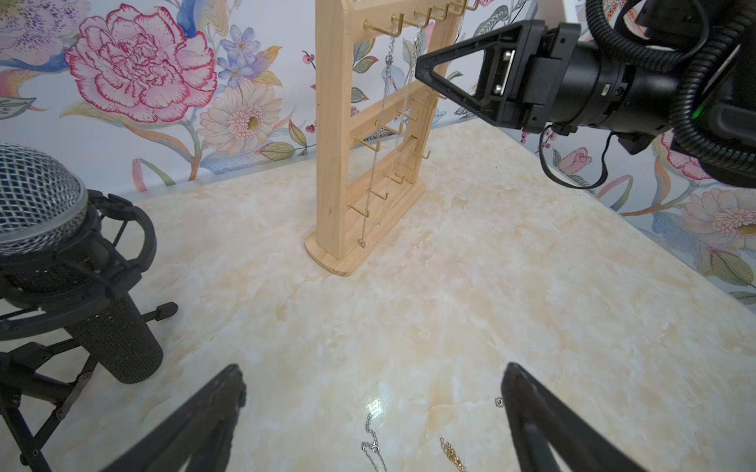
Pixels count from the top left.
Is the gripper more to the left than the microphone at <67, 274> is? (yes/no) No.
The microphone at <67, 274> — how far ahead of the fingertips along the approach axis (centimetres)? Roughly 6.1 centimetres.
